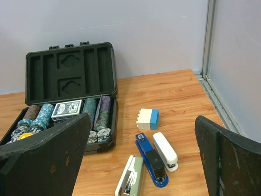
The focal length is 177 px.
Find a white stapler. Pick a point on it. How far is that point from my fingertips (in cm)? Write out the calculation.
Where the fingertips would meet: pixel (141, 117), depth ≈ 14.9 cm
White stapler: pixel (165, 150), depth ≈ 42.9 cm
Ahead = object depth - fingertip depth = 42.9 - 14.9 = 28.0 cm
Right of the fingertips ≈ 4.7 cm
Down from the fingertips ≈ 11.4 cm
Distance = √(ahead² + right² + down²) = √(28.0² + 4.7² + 11.4²) = 30.6 cm
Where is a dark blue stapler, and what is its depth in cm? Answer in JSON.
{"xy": [152, 161], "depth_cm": 39.9}
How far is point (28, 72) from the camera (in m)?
0.651
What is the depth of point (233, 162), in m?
0.080
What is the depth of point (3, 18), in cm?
63.2
